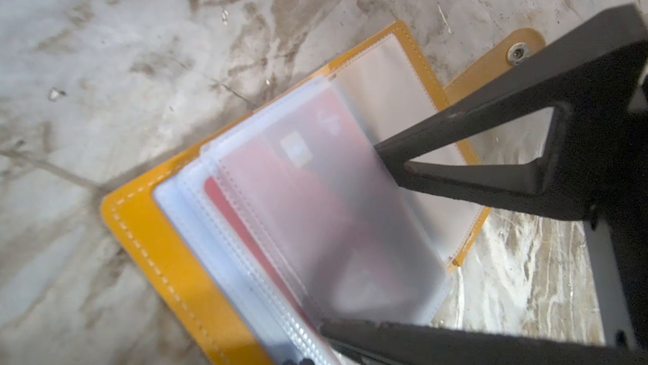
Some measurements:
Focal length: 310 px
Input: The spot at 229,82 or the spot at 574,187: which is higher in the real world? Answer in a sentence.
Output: It's the spot at 574,187.
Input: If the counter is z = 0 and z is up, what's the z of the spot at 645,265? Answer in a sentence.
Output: It's 6.7 cm up.
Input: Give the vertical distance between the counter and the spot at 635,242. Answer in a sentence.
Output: It's 6.6 cm up.
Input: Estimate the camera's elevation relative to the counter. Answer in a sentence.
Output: It's 10.0 cm up.
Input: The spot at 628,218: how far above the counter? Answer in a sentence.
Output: It's 6.4 cm up.
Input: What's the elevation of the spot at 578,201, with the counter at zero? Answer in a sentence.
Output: It's 5.1 cm up.
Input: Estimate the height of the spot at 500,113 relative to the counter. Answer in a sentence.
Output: It's 5.3 cm up.
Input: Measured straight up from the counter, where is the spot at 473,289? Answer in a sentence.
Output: Its height is 0.0 cm.
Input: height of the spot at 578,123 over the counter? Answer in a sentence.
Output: It's 6.5 cm up.
